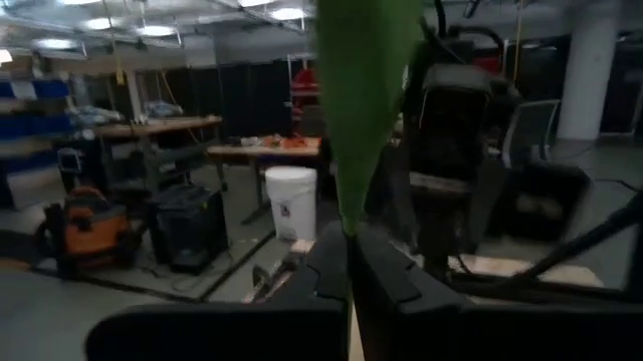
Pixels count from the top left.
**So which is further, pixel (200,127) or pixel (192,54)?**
Pixel (192,54).

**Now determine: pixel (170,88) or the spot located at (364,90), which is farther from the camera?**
Pixel (170,88).

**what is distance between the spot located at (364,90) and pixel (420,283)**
~0.05 m.

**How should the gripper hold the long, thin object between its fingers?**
Hold it with a gentle but steady grip so it neither slips nor gets crushed.

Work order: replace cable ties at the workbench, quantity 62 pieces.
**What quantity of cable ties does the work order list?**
The work order lists 62 pieces.

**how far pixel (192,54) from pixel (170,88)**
~0.72 m.

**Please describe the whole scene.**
A dark gripper holds a long, blurry object up close to the camera. Behind it is a dim workshop with workbenches, a bucket, shelving and assorted equipment on the floor. Bright lights hang from the ceiling, and a round column stands on the right.

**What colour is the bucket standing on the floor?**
The bucket is white.

